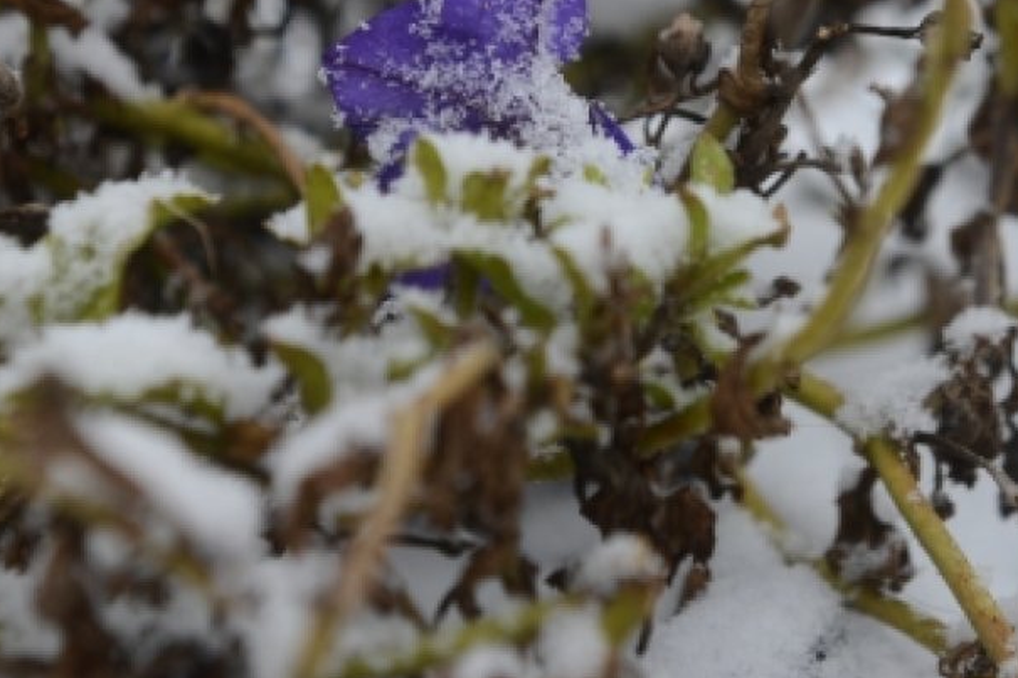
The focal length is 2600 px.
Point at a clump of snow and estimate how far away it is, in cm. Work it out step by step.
Location: (138, 364)
Edge pixels: (9, 355), (280, 376)
Size in the image = √((280 − 9)² + (376 − 355)²) = 272 px
True size ≈ 3.9 cm
Depth = focal length × true size ÷ size in the image = 2600 × 3.9 ÷ 272 = 37.3 cm
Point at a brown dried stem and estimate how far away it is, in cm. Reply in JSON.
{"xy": [389, 500], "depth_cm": 33.3}
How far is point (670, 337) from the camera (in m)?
0.40
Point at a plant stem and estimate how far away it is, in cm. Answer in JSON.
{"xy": [939, 37], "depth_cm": 36.5}
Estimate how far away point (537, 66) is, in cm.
43.2
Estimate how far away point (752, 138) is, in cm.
42.9
